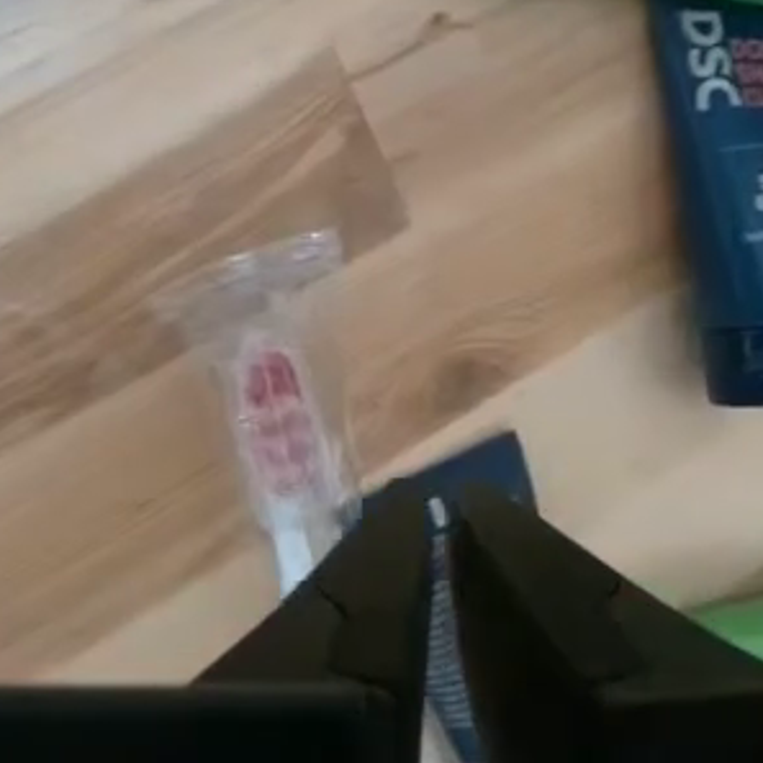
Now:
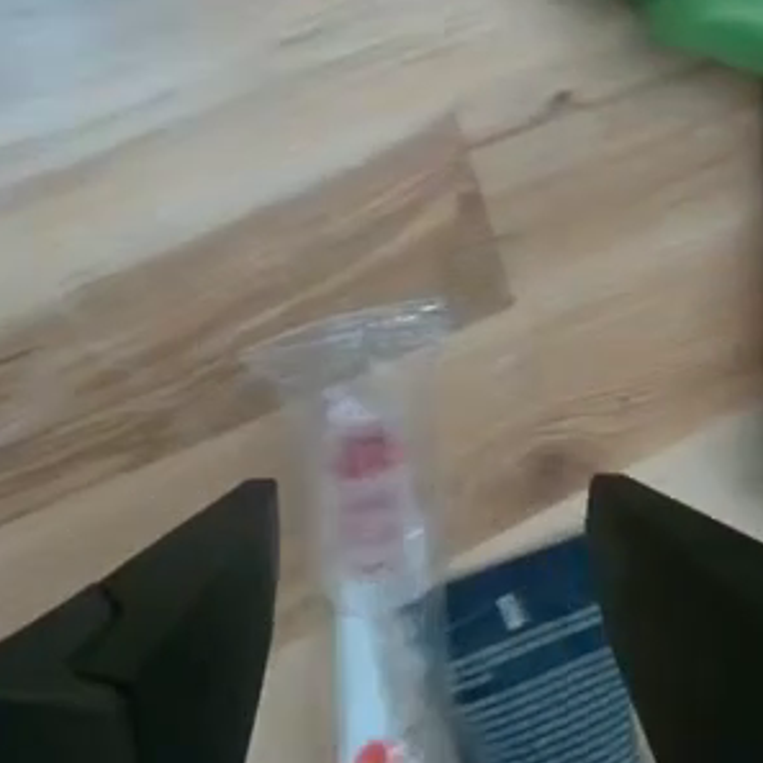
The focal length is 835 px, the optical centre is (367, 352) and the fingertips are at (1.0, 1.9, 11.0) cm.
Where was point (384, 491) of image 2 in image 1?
[293, 414]
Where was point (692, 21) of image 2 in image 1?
out of view
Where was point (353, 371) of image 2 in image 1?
[254, 307]
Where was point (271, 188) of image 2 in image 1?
[158, 140]
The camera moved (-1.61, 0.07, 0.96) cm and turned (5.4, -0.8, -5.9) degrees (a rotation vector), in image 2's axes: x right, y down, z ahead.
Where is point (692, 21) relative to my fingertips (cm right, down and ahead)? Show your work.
Match in image 1: out of view, so can't triangulate
Depth by eye ~ 15.1 cm
Right of the camera = (x - centre x) * depth / focal length = (692 - 367) * 15.1 / 835 = 5.9 cm
Down from the camera = (y - centre y) * depth / focal length = (21 - 352) * 15.1 / 835 = -6.0 cm
Offset = (right, down, depth) - fingertips = (5.9, -6.0, 15.1) - (1.0, 1.9, 11.0) = (4.9, -7.9, 4.1) cm
Is that point where the fingertips would close? no
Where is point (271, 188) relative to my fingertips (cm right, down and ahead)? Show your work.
Match in image 1: (158, 140)
Lens distortion: small
With the camera's turn undone = (158, 140) rotated by (-5.4, 0.8, 5.9) degrees = (193, 203)
Shift in x = 193 - 271 = -78 px
Pixels from centre = 193 - 367 = -174 px
Depth = (focal length * move right - pixels from centre * move ahead) / shift = (835 * (-1.61) - (-174) * 0.96) / (-78) = (-1344.35 - (-167.04)) / (-78) = -1177.31 / (-78) = 15.1 cm
Right of the camera = (x - centre x) * depth / focal length = (271 - 367) * 15.1 / 835 = -1.7 cm
Down from the camera = (y - centre y) * depth / focal length = (188 - 352) * 15.1 / 835 = -3.0 cm
Offset = (right, down, depth) - fingertips = (-1.7, -3.0, 15.1) - (1.0, 1.9, 11.0) = (-2.7, -4.9, 4.1) cm
Is that point where the fingertips would close? no
